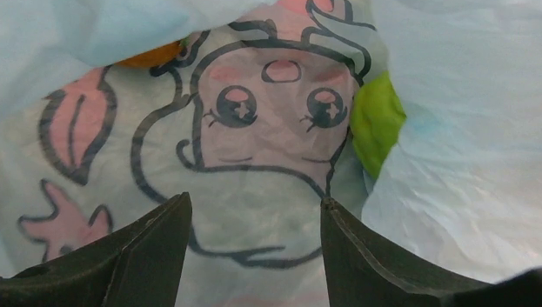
> How much farther off is the spot at 192,141 than the spot at 174,200 in cm? No need to be exact. Say it as you would aloud.
seven centimetres
> Is the spot at 498,273 or is the spot at 332,98 the farther one from the camera?
the spot at 332,98
> Range to the spot at 83,102 in cm? No need to be exact. Say it as you would aloud.
nineteen centimetres
> distance the spot at 83,102 and the spot at 332,98
Answer in cm. No need to be exact. Say it as you would aloud.
thirteen centimetres
